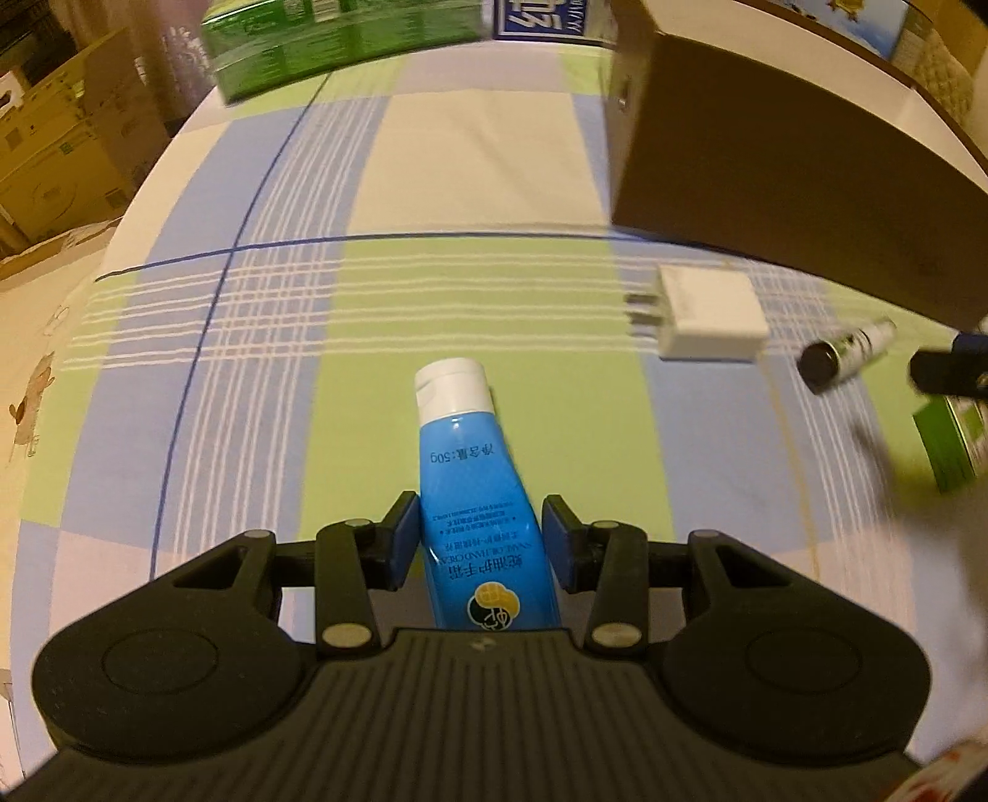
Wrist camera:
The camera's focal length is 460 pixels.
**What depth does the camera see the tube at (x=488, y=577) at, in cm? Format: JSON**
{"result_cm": 13.1}

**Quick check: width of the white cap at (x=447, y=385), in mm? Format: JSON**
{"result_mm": 26}

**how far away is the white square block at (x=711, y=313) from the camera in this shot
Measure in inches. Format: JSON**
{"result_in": 7.3}

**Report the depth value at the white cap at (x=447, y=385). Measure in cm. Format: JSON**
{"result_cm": 16.4}

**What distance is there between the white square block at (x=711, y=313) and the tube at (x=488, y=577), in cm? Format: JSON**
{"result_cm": 14.6}

